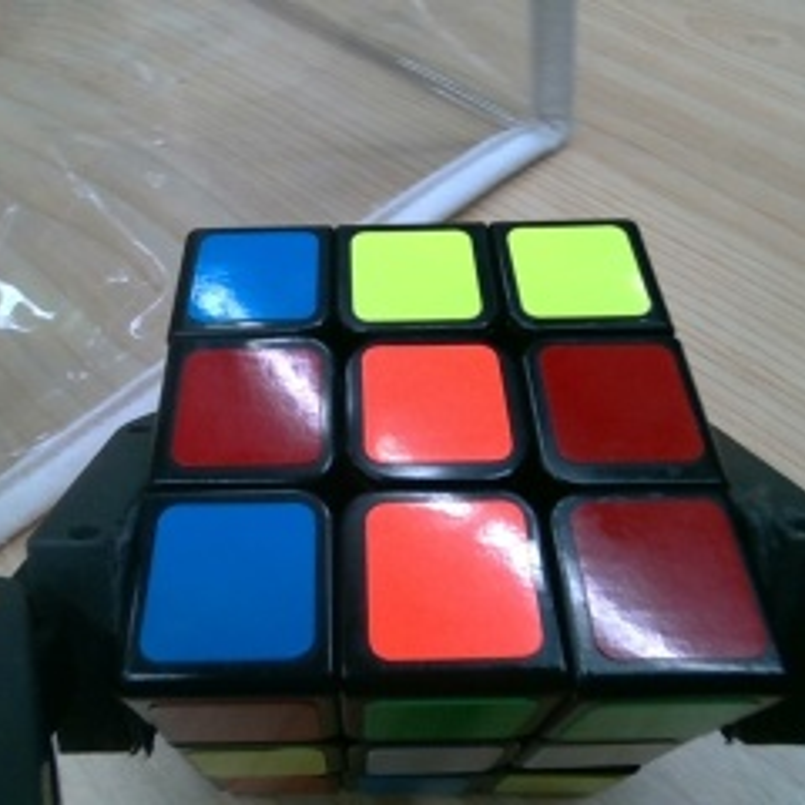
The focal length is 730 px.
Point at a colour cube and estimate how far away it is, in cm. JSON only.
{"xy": [444, 602], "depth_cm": 6.0}
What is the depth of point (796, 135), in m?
0.19
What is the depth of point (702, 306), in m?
0.16
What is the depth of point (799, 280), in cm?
16.0
